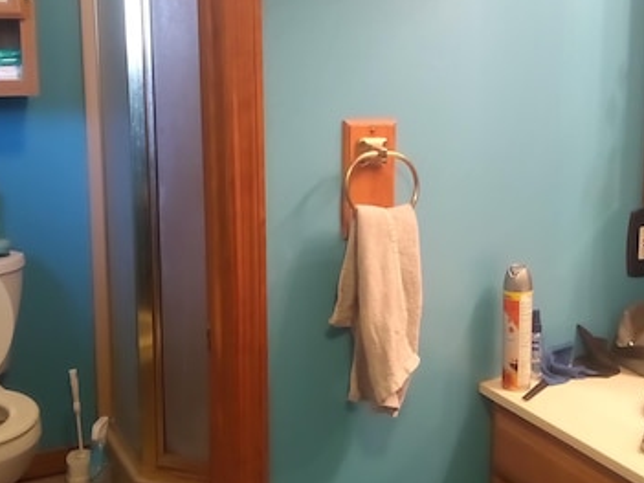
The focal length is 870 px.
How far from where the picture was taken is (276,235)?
1349 millimetres

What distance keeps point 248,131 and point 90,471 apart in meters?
1.86

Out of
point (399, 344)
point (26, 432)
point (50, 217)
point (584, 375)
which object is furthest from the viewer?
point (50, 217)

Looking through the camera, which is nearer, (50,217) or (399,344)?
(399,344)

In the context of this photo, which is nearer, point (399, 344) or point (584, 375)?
point (399, 344)

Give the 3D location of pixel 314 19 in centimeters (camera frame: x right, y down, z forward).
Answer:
(-1, -34, 131)

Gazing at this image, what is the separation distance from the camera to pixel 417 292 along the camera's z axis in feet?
4.46

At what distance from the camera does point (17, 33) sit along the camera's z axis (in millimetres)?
2606

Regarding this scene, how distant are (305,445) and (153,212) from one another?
1.18 metres

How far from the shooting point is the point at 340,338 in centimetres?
143

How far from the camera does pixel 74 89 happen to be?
2.73m

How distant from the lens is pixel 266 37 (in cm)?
128

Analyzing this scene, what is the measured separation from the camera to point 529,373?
1522mm

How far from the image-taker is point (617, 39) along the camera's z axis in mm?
1566

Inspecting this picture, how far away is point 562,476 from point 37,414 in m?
1.55

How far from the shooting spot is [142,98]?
95.3 inches

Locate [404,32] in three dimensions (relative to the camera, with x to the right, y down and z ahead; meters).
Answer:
(0.13, -0.33, 1.37)

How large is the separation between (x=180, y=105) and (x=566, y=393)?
134 cm

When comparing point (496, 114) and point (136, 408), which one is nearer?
point (496, 114)

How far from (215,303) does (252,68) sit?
1.18 feet

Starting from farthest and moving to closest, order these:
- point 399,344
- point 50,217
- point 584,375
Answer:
point 50,217 → point 584,375 → point 399,344

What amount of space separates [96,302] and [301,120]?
176 centimetres

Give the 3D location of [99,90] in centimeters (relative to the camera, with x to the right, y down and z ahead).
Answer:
(-69, -47, 274)
